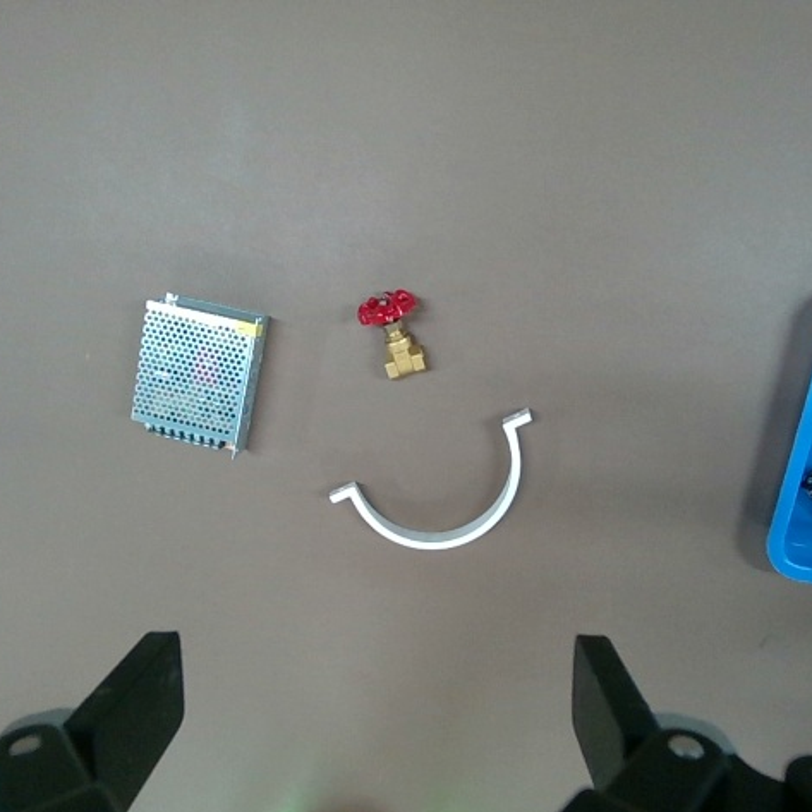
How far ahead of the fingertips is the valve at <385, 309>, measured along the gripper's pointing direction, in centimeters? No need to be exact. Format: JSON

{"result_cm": 41}

